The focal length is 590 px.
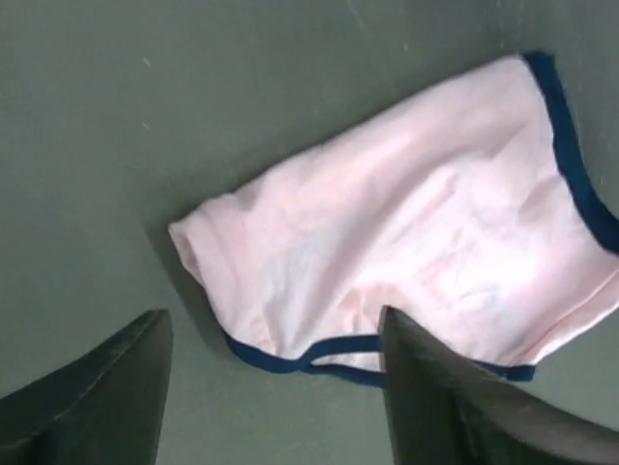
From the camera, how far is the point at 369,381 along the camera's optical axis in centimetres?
27.7

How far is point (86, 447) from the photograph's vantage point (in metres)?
0.081

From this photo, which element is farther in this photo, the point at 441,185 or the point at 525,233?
the point at 525,233

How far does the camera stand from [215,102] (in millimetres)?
259

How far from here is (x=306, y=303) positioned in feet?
0.805

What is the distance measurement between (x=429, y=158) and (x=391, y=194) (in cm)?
2.7

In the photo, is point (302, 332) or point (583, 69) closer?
point (302, 332)

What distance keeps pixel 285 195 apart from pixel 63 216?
0.305 ft

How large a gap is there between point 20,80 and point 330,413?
0.642ft

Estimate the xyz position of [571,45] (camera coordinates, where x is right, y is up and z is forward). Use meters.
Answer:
(0.153, 0.109, 0.355)

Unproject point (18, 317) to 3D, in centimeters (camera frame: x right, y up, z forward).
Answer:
(-11.3, -3.3, 21.8)

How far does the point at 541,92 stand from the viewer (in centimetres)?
30.8

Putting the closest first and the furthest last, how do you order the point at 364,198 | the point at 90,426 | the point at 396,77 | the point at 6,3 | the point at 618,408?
1. the point at 90,426
2. the point at 6,3
3. the point at 364,198
4. the point at 396,77
5. the point at 618,408

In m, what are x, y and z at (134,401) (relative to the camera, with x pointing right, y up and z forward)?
(-0.033, -0.032, 0.107)

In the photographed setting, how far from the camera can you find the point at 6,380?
0.214m

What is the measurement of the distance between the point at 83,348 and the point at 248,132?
0.117 m

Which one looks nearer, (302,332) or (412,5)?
(302,332)

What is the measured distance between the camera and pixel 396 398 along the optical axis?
0.126 m

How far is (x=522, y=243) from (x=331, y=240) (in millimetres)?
112

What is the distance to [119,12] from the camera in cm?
24.4

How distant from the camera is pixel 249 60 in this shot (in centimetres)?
26.7

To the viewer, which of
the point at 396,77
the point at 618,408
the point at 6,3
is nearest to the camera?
the point at 6,3

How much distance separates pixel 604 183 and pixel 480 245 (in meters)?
0.113
